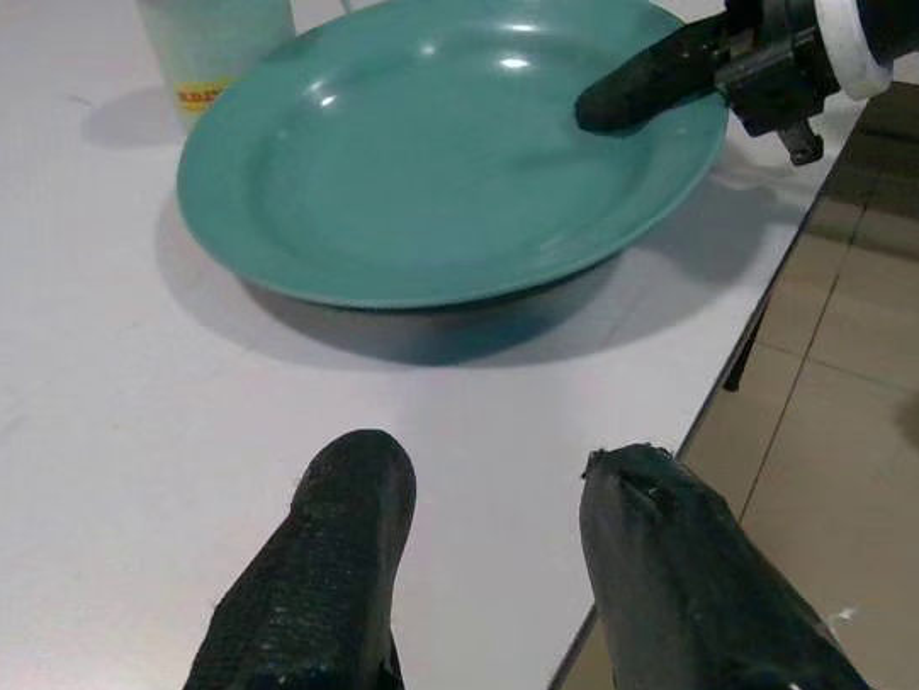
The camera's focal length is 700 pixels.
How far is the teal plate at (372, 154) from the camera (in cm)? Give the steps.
True size ≈ 22.2 cm
Edge pixels: (184, 154), (716, 154)
Apparent size = 716 - 184 = 532 px
Depth = focal length · true size / apparent size = 700 · 22.2 / 532 = 29.2 cm
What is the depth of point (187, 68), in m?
0.341
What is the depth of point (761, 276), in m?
0.260
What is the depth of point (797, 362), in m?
1.104
